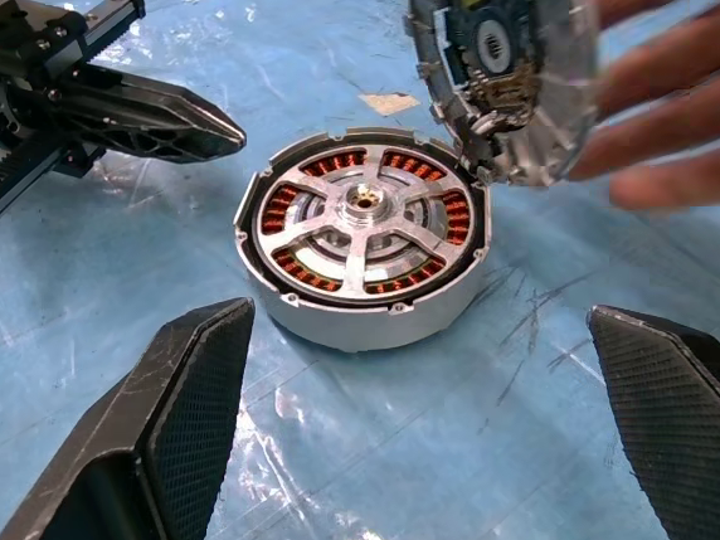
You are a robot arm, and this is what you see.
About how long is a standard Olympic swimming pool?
50 metres
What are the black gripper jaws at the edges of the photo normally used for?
Grasping and holding objects
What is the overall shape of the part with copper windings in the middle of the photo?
A short, round cylinder
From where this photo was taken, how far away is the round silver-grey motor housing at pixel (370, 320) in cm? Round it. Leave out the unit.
16
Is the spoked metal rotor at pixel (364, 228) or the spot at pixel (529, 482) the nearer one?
spot at pixel (529, 482)
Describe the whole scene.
An open motor with copper windings sits on a blue plastic-covered surface. A person's hand is at the upper right beside a round part with exposed electronics, and another black robotic gripper reaches in from the upper left. Two dark textured gripper jaws frame the bottom of the view.
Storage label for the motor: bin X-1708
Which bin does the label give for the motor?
X-1708
